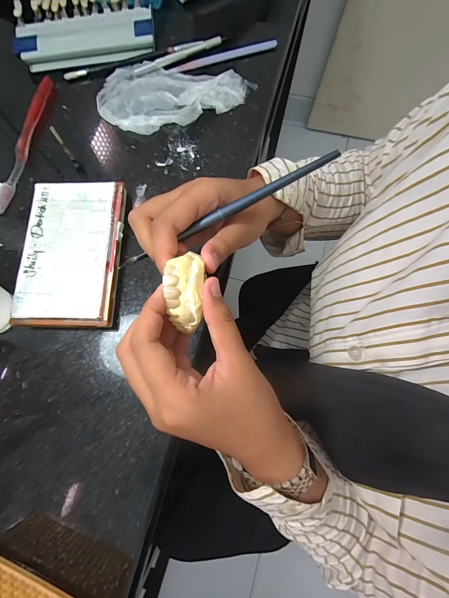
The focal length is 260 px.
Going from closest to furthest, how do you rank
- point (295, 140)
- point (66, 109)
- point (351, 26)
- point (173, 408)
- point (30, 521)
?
point (173, 408) < point (30, 521) < point (66, 109) < point (351, 26) < point (295, 140)

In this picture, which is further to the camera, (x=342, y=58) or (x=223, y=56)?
(x=342, y=58)

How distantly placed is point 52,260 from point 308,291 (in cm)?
36.2

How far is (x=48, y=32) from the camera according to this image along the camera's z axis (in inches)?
13.32

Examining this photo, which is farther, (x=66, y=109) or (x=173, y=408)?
(x=66, y=109)

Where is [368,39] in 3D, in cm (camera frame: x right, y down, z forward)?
(45.8, -82.6, 95.2)

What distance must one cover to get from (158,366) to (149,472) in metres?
0.139

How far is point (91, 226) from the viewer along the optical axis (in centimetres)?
25.9

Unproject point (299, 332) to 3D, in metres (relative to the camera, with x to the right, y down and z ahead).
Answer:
(0.102, 0.049, 0.369)

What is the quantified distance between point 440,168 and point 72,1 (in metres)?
0.466

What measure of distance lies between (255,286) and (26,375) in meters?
0.446

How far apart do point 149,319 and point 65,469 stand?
0.181 metres

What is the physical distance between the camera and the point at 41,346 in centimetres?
24.2

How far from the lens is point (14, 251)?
0.272 meters

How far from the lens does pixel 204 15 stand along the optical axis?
1.430ft

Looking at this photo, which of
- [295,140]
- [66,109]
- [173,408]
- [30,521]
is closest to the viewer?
[173,408]

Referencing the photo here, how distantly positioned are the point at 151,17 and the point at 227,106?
0.497 feet

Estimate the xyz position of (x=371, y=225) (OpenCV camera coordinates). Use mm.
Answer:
(117, -58, 227)

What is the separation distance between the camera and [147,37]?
33.7cm

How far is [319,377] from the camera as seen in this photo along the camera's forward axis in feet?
0.769

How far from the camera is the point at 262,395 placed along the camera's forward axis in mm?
153

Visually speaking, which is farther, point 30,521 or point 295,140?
point 295,140

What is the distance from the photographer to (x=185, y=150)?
310 millimetres
